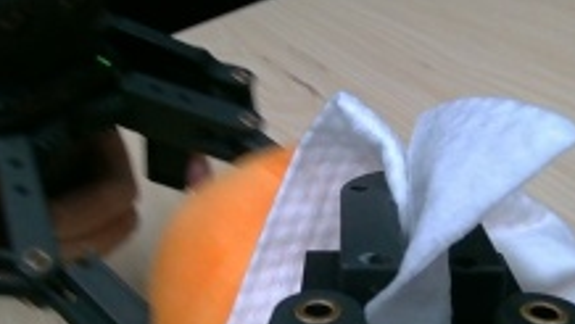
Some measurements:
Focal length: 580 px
Depth of the surface at column 563, row 17 from the viewer? Reply in plain English. About 442 mm.
Not the pixel distance, the real one: how far is the surface at column 217, row 214 from the wipe at pixel column 441, row 217? Reply in plain English. Somewhere around 60 mm.
Find the distance between the ball at pixel column 212, row 267 and the camera. Reply in plain English. Looks like 113 mm.
